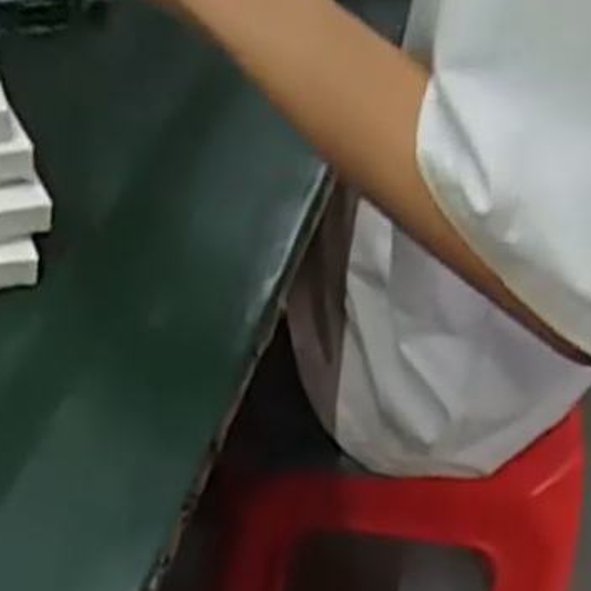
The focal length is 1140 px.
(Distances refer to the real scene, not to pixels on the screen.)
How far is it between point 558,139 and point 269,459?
16.96 inches

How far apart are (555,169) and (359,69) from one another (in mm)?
98

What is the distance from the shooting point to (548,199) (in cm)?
45.9

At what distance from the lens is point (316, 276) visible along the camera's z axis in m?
0.734

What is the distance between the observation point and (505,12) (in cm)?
46.2

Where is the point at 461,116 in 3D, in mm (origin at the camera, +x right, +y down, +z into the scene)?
(66, -71, 457)

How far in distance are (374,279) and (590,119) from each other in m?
0.282

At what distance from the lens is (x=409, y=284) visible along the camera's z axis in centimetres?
70.1

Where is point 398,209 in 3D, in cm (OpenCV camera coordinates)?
(4.6, -3.8, 51.0)

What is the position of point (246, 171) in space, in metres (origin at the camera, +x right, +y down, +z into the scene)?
(-0.026, -0.066, 0.611)

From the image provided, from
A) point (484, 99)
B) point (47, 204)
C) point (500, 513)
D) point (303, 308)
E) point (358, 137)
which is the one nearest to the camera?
point (484, 99)

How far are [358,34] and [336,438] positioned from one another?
35.8 cm

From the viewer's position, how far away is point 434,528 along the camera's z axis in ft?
2.926

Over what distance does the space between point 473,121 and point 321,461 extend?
401 mm

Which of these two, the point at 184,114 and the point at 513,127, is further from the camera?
the point at 184,114

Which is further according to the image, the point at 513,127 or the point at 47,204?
the point at 47,204

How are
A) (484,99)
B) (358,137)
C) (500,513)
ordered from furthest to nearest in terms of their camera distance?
(500,513) → (358,137) → (484,99)

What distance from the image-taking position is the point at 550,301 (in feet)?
1.549

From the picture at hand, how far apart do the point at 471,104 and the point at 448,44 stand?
2.8cm

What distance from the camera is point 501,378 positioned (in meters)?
0.718

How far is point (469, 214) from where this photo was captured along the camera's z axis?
0.462 m

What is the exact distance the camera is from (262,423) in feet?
2.583
